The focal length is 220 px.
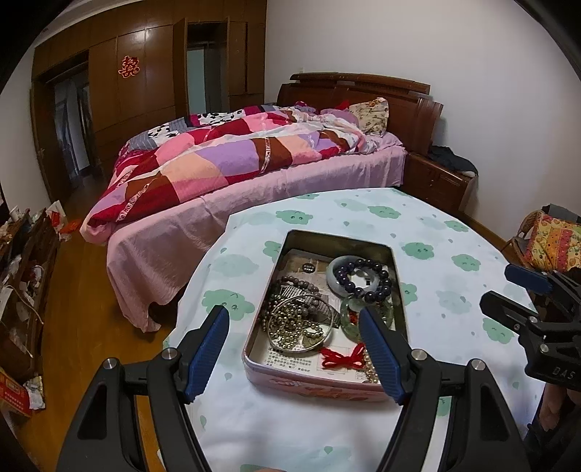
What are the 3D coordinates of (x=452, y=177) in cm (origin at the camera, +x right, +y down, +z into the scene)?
(110.9, -51.0, 120.3)

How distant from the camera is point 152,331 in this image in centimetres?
80.0

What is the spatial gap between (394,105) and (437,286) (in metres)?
1.80

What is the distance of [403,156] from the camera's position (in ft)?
4.69

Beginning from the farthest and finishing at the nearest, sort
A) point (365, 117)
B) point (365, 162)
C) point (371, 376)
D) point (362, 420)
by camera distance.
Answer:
point (365, 117) → point (365, 162) → point (371, 376) → point (362, 420)

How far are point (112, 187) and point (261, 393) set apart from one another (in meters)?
1.08

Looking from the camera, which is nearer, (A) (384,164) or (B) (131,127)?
(A) (384,164)

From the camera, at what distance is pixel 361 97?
1626 millimetres

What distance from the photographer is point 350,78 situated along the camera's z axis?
1667 millimetres

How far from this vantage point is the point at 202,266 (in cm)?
33.2

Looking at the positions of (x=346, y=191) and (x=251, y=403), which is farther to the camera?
(x=346, y=191)

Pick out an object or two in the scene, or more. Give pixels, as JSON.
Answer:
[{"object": "gold bead necklace", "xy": [294, 326]}, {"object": "wicker chair", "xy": [528, 224]}, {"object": "brown bead string", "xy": [297, 283]}, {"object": "dark purple bead bracelet", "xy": [363, 281]}, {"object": "green bangle", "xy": [346, 315]}, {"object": "red knot cord", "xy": [341, 359]}]

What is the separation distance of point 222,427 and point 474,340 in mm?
320

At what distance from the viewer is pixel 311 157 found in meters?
1.07

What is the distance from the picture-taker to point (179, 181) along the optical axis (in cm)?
72.5

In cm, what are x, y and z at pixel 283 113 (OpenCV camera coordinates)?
(-6.7, -98.7, 139.7)

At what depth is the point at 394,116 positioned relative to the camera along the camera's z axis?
1.46 metres

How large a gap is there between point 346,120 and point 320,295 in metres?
1.62
